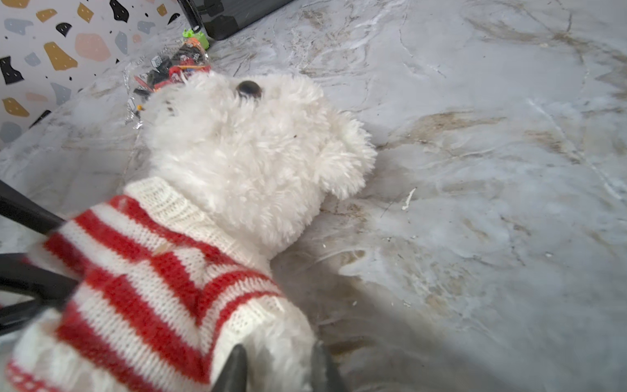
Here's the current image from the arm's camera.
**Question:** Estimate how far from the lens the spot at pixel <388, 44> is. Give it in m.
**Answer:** Estimated at 0.314 metres.

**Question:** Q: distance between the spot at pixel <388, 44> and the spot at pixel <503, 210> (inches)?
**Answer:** The distance is about 8.3 inches.

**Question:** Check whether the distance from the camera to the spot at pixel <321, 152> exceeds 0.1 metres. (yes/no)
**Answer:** yes

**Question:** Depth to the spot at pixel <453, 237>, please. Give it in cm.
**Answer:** Estimated at 17.7 centimetres.

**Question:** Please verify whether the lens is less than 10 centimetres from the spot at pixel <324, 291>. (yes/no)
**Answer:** no

